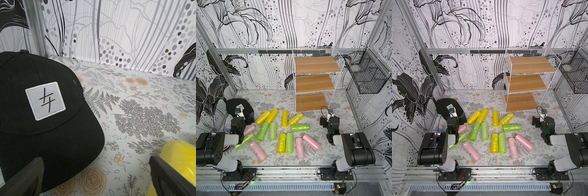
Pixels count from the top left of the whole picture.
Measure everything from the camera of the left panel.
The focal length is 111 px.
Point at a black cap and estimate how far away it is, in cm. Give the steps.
Location: (31, 94)
Endpoints: (9, 51), (64, 181)
Span in pixels = √((64 - 9)² + (181 - 51)²) = 141 px
Physical span ≈ 21.5 cm
Distance from the camera = focal length · physical span / span in pixels = 111 · 21.5 / 141 = 16.9 cm
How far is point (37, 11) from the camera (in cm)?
36.0
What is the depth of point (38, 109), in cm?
17.3
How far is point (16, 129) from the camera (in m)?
0.168
